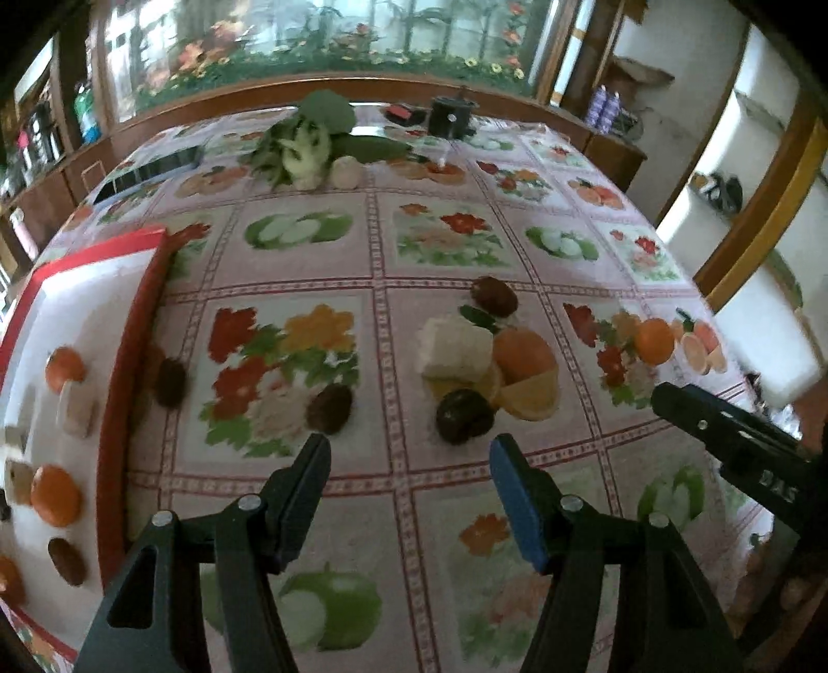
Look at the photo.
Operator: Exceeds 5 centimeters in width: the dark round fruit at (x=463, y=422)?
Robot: No.
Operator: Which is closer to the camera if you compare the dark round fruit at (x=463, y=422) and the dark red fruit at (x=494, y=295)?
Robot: That's the dark round fruit.
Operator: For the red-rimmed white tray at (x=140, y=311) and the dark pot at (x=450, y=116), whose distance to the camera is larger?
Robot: The dark pot is more distant.
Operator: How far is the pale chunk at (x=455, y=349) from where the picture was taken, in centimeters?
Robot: Estimated at 15.6 centimeters.
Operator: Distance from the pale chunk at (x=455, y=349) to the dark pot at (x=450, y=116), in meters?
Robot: Estimated: 0.384 meters.
